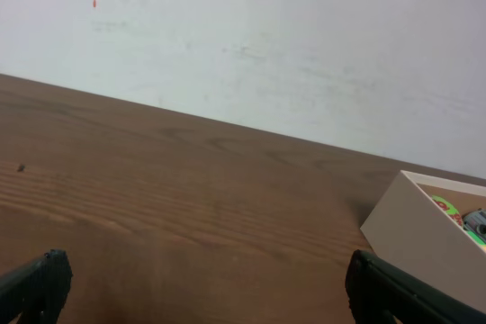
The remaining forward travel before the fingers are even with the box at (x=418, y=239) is 6.9 in.
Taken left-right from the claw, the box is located 9.2 in right.
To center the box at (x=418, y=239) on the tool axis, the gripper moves 9.2 in right and 5.6 in down.
